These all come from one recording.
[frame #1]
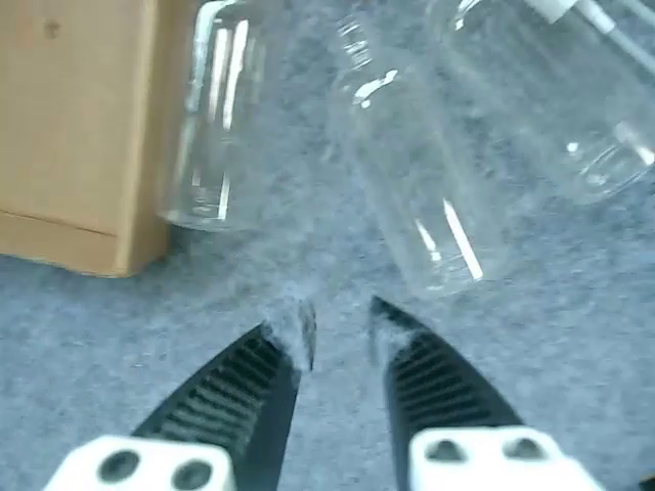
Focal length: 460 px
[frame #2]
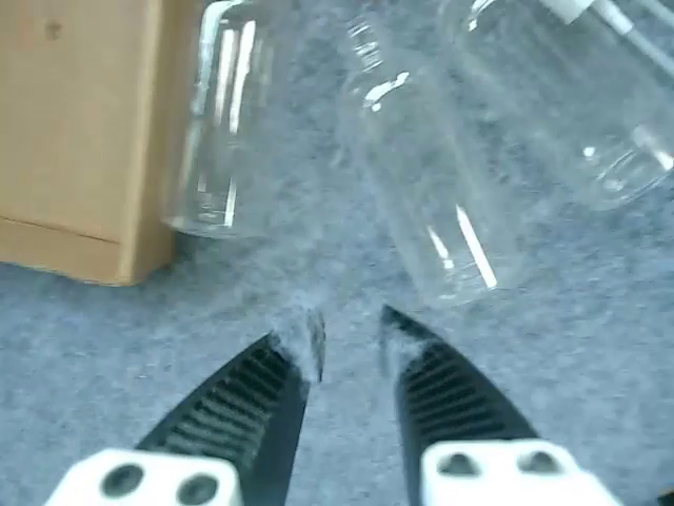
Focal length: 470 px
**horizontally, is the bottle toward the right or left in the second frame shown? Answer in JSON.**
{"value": "right"}

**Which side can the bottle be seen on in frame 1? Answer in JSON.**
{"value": "right"}

